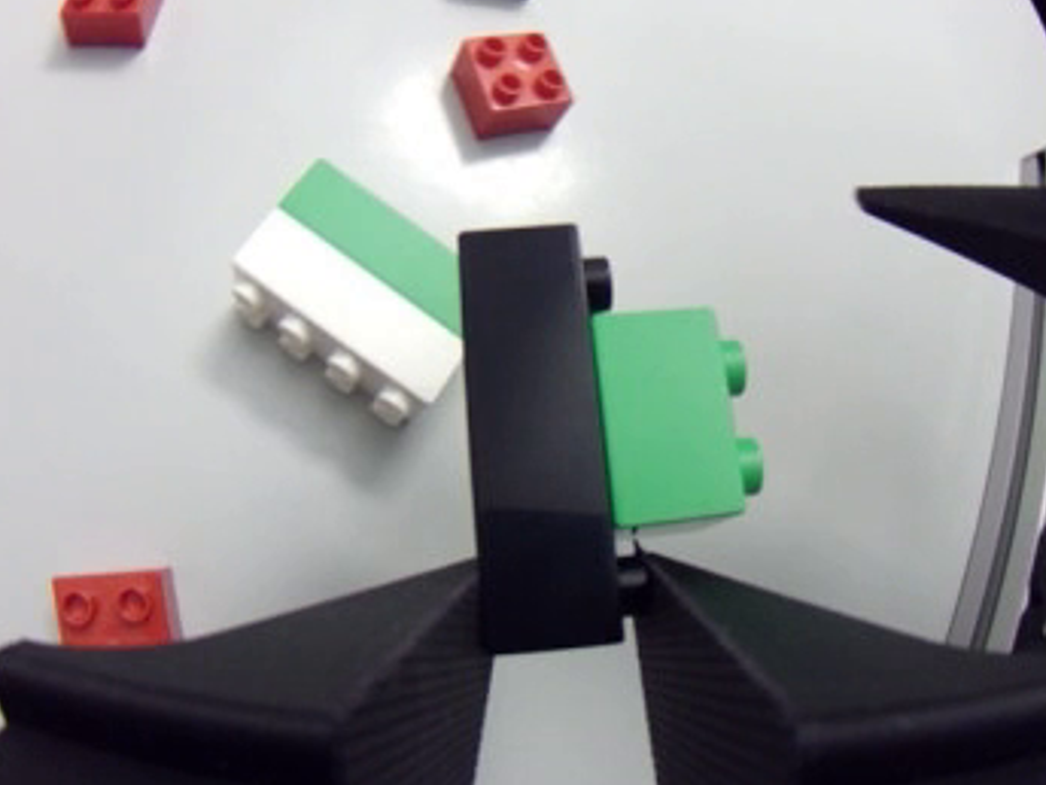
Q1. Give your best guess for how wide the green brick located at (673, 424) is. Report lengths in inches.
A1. 0.8in wide.

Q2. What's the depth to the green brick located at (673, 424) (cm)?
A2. 10.9cm from the camera.

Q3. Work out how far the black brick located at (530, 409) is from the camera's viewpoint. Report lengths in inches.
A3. 4.3in from the camera.

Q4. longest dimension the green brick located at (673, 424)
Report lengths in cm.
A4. Around 3.5cm long.

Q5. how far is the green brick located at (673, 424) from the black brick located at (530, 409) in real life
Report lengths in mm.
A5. Around 23mm.

